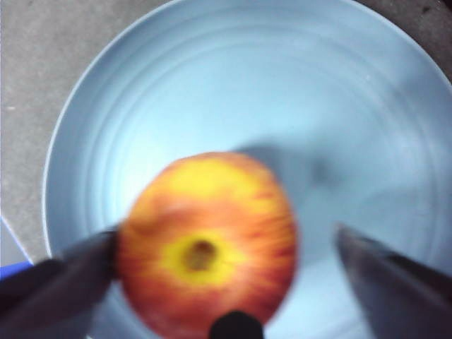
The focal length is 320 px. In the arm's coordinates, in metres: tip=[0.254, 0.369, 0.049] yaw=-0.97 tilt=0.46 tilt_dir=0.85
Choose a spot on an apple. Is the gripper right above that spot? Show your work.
Apple: at (208, 276)
Where the gripper would land: (231, 230)
Error right in the image ≈ -0.003 m
Error up in the image ≈ -0.011 m
Image right, in the arm's axes = (cos(yaw), sin(yaw)) = (cos(-0.97), sin(-0.97)) = (0.565, -0.825)
Image up, in the arm's axes = (-sin(yaw), cos(yaw)) = (0.825, 0.565)
Move = error right × image right + error up × image up = -0.003 × (0.565, -0.825) + (-0.011) × (0.825, 0.565) = (-0.011, -0.004) m
Goal = tip + move = (0.254, 0.369) + (-0.011, -0.004) = (0.243, 0.365) m
Distance to move = √((-0.011)² + (-0.004)²) = 0.012 m
Lined up (within 0.02 m)? 0.012 < 0.02, so yes
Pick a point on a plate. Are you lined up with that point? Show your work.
Plate: at (247, 92)
Where the gripper would land: (231, 230)
Error right in the image ≈ 0.005 m
Error up in the image ≈ 0.066 m
Image right, in the arm's axes = (cos(yaw), sin(yaw)) = (cos(-0.97), sin(-0.97)) = (0.565, -0.825)
Image up, in the arm's axes = (-sin(yaw), cos(yaw)) = (0.825, 0.565)
Move = error right × image right + error up × image up = 0.005 × (0.565, -0.825) + 0.066 × (0.825, 0.565) = (0.057, 0.033) m
Goal = tip + move = (0.254, 0.369) + (0.057, 0.033) = (0.311, 0.402) m
Distance to move = √(0.057² + 0.033²) = 0.066 m
Lined up (within 0.02 m)? 0.066 ≥ 0.02, so no
